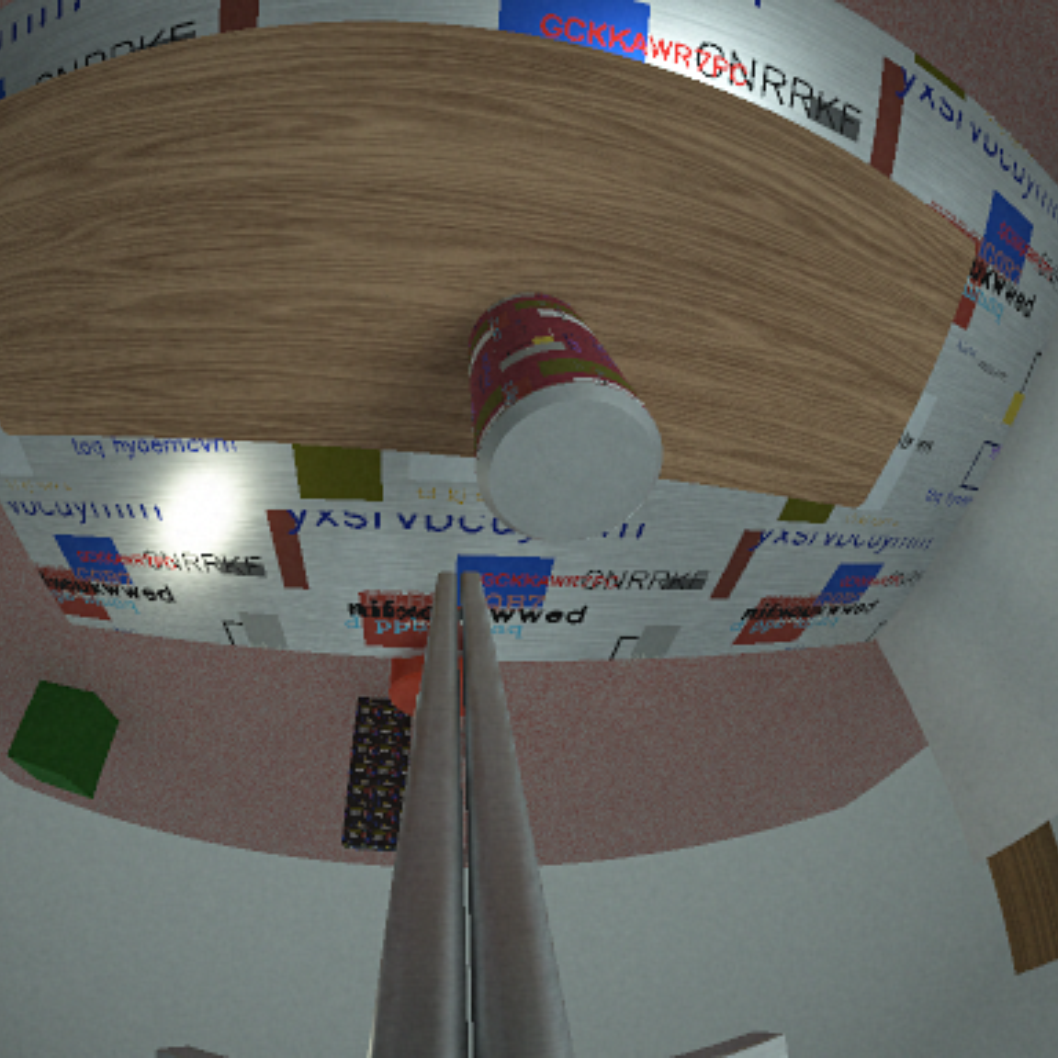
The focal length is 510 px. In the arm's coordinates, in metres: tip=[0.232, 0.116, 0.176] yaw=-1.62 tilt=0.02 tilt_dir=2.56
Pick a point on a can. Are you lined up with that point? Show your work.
Can: pixel (555, 422)
Spot straight below the gripper: (455, 344)
Gap right in the picture ≈ 0.031 m
Gap up in the picture ≈ 0.018 m, ignoring height (the point only appears below the landing spot because of the viewpoint)
Picture right, in the arm's axes = (cos(yaw), sin(yaw)) = (cos(-1.62), sin(-1.62)) = (-0.049, -0.999)
Picture up, in the arm's axes = (-sin(yaw), cos(yaw)) = (0.999, -0.049)
Move = gap right * picture right + gap up * picture up = 0.031 * (-0.049, -0.999) + 0.018 * (0.999, -0.049) = (0.016, -0.032) m
Goal = tip + move = (0.232, 0.116) + (0.016, -0.032) = (0.248, 0.084) m
Distance to move = sqrt(0.016^2 + (-0.032)^2) = 0.036 m
Lined up (within 0.02 m)? 0.036 >= 0.02, so no
